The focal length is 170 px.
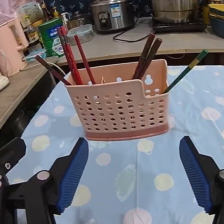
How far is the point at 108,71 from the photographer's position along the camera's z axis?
1.105 feet

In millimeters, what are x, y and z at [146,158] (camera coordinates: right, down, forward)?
(64, 90, 325)

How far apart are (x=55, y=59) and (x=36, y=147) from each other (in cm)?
47.3

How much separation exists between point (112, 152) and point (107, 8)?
0.79 metres

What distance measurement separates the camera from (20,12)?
942 millimetres

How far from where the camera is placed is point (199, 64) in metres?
0.74

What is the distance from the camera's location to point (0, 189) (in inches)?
2.62

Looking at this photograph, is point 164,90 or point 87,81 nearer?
point 164,90

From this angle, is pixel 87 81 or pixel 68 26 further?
pixel 68 26

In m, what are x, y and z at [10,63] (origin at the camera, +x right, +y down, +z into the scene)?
(-0.477, -0.209, 0.683)

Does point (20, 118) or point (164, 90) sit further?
point (20, 118)

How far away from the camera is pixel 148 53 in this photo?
238mm

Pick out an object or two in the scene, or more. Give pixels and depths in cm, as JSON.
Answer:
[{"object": "green chopstick", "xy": [184, 71], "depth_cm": 24.7}, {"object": "pink utensil basket", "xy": [120, 106], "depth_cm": 31.3}]

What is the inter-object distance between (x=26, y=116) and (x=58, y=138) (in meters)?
0.41

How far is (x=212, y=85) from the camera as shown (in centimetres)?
44.4

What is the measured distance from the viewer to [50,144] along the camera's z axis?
0.40m

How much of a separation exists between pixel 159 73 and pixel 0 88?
24.54 inches

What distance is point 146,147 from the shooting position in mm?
342
